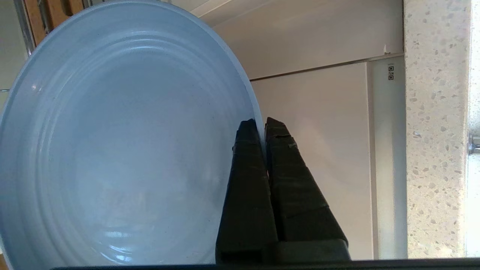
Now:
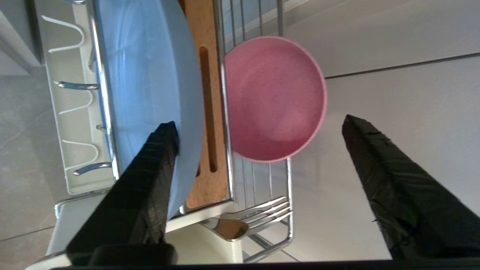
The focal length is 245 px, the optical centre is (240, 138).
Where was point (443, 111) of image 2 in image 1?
[298, 117]
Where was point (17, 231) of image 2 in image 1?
out of view
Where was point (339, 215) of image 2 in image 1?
hidden
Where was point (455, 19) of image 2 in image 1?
[295, 47]
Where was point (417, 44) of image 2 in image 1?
[276, 64]
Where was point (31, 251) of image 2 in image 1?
out of view
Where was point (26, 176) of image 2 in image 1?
out of view
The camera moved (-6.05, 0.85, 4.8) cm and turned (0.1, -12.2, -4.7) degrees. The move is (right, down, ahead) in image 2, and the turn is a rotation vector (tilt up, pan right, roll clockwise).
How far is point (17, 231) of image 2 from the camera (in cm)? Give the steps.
Match in image 1: out of view, so can't triangulate
Depth by eye ≈ 55.8 cm
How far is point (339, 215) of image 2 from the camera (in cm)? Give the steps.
Match in image 1: hidden, so can't triangulate
Depth by eye ≈ 35.5 cm
